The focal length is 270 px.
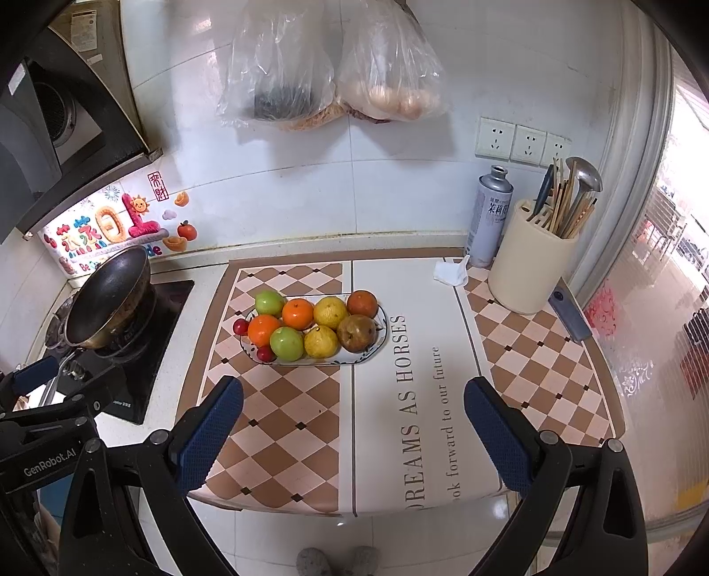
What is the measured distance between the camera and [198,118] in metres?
0.39

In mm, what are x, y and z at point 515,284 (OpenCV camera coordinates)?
(321, -33, 475)

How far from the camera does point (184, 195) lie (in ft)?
1.72

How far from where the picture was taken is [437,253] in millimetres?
648

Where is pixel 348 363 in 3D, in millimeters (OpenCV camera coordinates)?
(-8, 102, 436)

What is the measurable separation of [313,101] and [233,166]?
0.24m

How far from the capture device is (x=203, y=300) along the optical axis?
1.940 ft

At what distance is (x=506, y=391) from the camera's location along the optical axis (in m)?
0.40

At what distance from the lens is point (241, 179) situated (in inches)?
20.33

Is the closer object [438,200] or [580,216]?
[580,216]

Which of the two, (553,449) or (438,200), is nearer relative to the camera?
(553,449)

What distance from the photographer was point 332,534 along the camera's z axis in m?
0.79

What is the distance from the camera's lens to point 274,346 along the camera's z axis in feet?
1.43

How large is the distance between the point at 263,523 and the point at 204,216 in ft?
3.78

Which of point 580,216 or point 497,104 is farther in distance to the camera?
point 497,104

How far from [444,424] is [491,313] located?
26.1 cm

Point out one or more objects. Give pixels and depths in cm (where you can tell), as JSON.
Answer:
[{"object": "brown pear", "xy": [357, 333], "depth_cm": 43.0}, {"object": "white oval plate", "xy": [377, 344], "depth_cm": 46.5}, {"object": "black wok", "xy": [109, 297]}, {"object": "crumpled tissue", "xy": [452, 271], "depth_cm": 58.8}, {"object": "cream utensil holder", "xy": [532, 262], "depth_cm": 42.0}, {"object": "spray can", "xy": [490, 215], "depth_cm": 50.1}]

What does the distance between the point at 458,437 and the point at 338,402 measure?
202 millimetres
